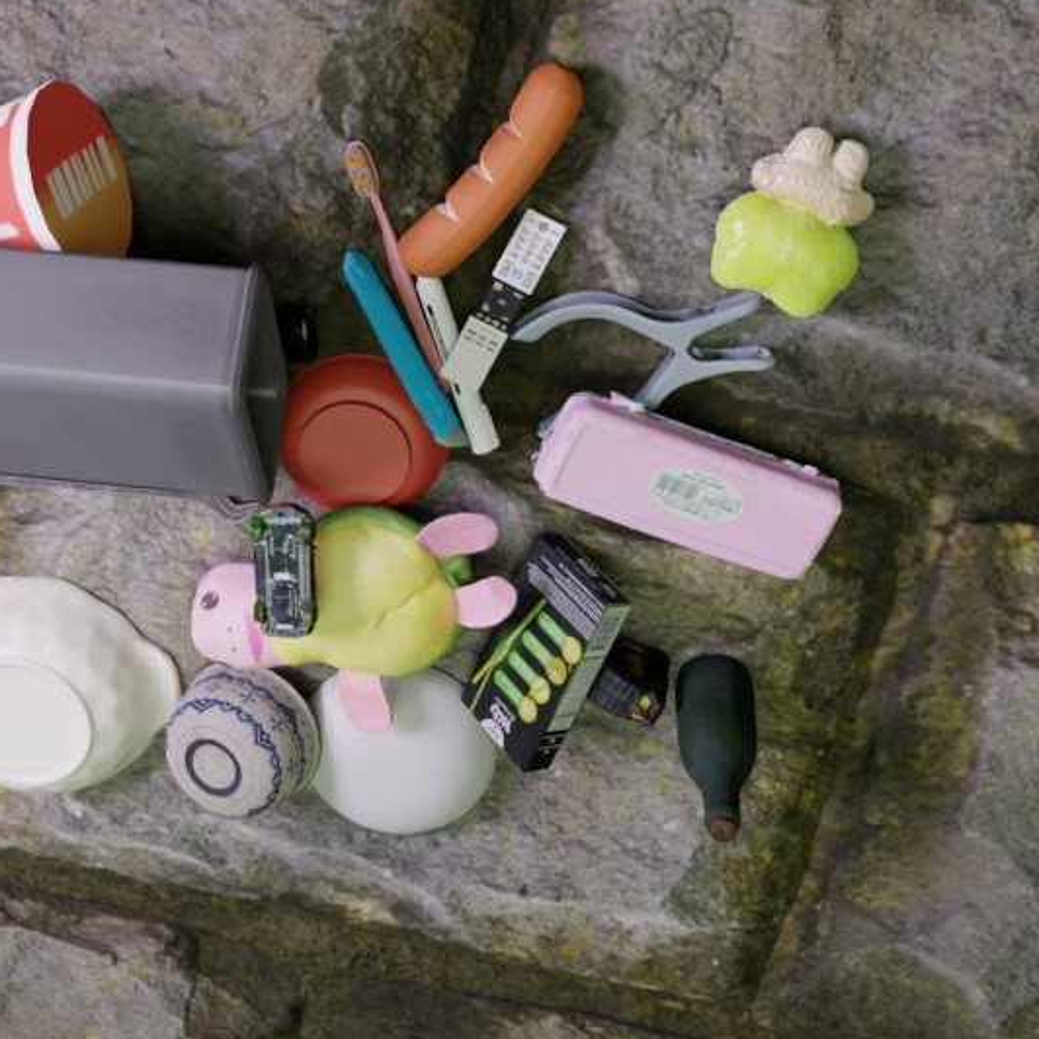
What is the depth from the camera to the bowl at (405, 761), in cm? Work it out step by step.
Edge pixels: (320, 755), (499, 755)
Physical span across the line of sight ≈ 13.2 cm
Span in the image = 499 - 320 = 179 px
Focal length ≈ 1790 px
Depth = focal length * physical span / span in the image = 1790 * 13.2 / 179 = 132.0 cm
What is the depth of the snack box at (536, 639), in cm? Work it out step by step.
Edge pixels: (587, 556), (494, 742)
Physical span across the line of sight ≈ 14.5 cm
Span in the image = sqrt((587 - 494)^2 + (742 - 556)^2) = 208 px
Depth = focal length * physical span / span in the image = 1790 * 14.5 / 208 = 124.8 cm
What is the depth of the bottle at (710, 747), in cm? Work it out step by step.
Edge pixels: (710, 653), (725, 842)
Physical span across the line of sight ≈ 12.8 cm
Span in the image = sqrt((725 - 710)^2 + (842 - 653)^2) = 190 px
Depth = focal length * physical span / span in the image = 1790 * 12.8 / 190 = 120.6 cm
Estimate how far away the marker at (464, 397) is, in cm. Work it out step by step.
Edge pixels: (427, 277), (488, 453)
Physical span across the line of sight ≈ 12.5 cm
Span in the image = sqrt((488 - 427)^2 + (453 - 277)^2) = 186 px
Depth = focal length * physical span / span in the image = 1790 * 12.5 / 186 = 120.3 cm
